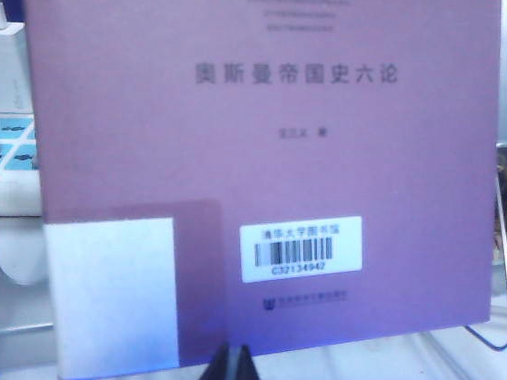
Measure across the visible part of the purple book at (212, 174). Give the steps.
Physical size: about 14.7 cm
Opposite edges: (40, 174), (494, 174)
Size in pixels = 494 - 40 = 454 px
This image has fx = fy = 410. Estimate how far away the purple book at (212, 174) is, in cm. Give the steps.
Depth = focal length * physical size / size in pixels = 410 * 14.7 / 454 = 13.3 cm
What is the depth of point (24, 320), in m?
0.158
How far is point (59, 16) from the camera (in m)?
0.109
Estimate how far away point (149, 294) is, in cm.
12.3
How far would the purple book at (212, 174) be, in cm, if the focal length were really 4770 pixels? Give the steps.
Depth = focal length * physical size / size in pixels = 4770 * 14.7 / 454 = 154.4 cm
